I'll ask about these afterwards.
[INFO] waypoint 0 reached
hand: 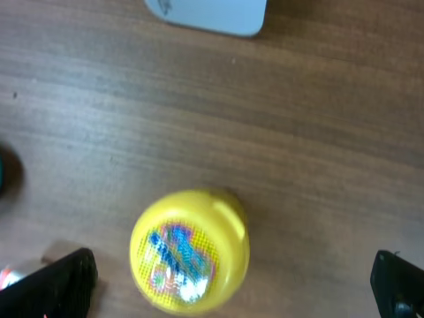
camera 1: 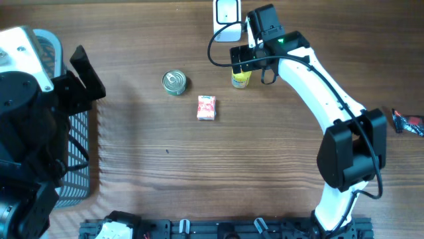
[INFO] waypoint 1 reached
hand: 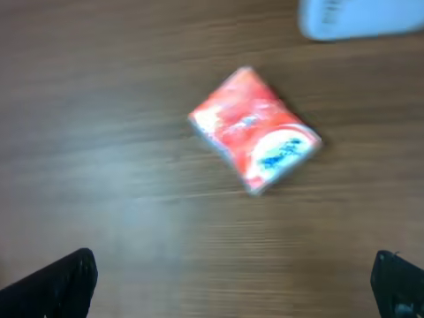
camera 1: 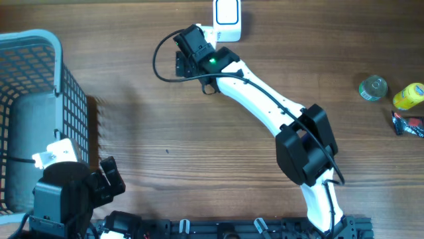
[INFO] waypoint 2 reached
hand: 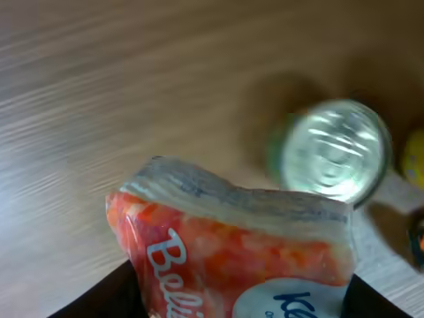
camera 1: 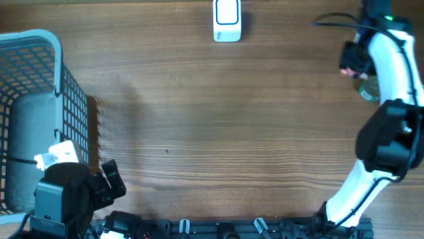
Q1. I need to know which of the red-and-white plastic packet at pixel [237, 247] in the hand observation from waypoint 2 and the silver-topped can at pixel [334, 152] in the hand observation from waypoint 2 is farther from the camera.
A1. the silver-topped can

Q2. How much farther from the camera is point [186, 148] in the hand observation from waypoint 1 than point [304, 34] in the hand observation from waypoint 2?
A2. 0.036 meters

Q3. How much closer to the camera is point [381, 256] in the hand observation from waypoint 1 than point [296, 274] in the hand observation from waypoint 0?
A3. 0.127 meters

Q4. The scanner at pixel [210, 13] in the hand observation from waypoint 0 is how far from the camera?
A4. 0.198 meters

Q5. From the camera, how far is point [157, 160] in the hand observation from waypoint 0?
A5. 0.231 meters

